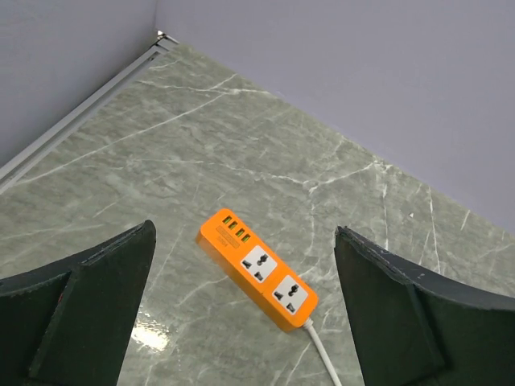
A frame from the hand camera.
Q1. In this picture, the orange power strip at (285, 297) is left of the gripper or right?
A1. Right, that's it.

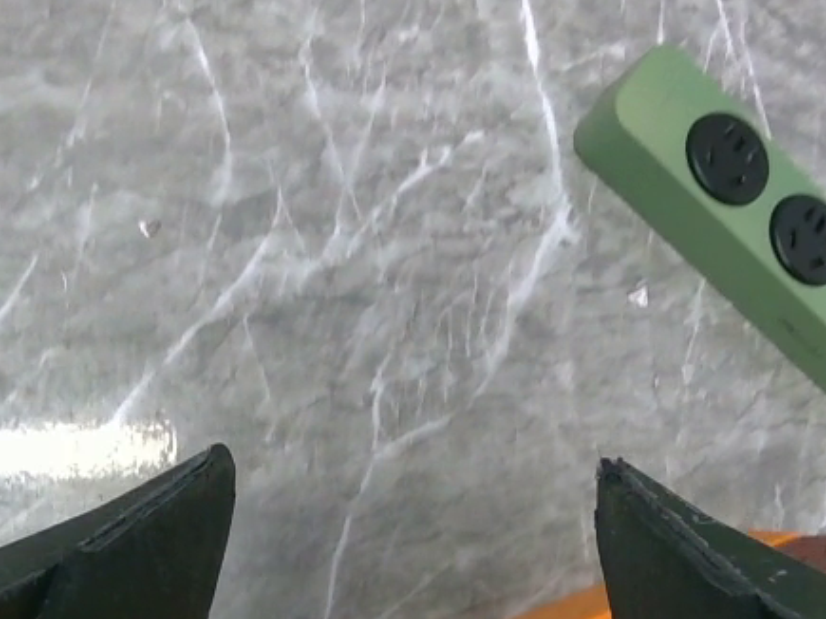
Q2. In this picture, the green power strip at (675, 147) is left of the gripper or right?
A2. Right, that's it.

